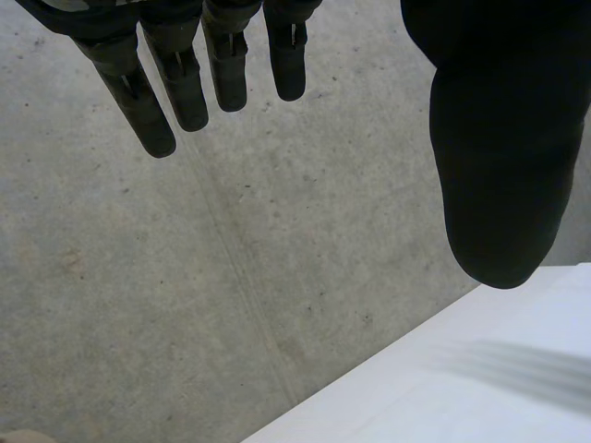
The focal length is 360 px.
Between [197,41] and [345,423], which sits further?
[197,41]

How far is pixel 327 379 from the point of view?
2.370 ft

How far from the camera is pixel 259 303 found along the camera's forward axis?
0.692 m

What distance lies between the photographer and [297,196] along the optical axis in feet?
2.473

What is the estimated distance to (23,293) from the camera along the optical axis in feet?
1.814

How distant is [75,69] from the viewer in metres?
0.623

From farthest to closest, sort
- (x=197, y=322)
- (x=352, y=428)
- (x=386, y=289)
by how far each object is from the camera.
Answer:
(x=386, y=289), (x=197, y=322), (x=352, y=428)

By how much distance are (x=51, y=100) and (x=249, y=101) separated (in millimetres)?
348

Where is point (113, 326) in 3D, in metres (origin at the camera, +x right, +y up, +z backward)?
(-0.302, -0.168, -0.593)

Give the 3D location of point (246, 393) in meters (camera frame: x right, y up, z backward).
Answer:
(-0.092, -0.309, -0.659)

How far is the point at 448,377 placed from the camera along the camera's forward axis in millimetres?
571

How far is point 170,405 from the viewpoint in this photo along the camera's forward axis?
1.997 ft

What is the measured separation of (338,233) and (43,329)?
0.550 metres

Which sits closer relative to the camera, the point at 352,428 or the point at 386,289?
the point at 352,428

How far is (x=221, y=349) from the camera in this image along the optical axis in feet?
2.145

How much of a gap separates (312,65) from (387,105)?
208 mm

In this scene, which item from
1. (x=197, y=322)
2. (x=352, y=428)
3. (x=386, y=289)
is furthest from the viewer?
(x=386, y=289)

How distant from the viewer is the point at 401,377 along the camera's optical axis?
0.631 metres

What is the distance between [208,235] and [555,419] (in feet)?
1.854

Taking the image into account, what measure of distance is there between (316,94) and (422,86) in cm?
31.4

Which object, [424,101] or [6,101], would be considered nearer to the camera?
[6,101]

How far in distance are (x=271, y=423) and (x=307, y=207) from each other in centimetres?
41.9

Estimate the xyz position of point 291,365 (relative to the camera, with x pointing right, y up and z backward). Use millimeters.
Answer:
(-10, -272, -699)
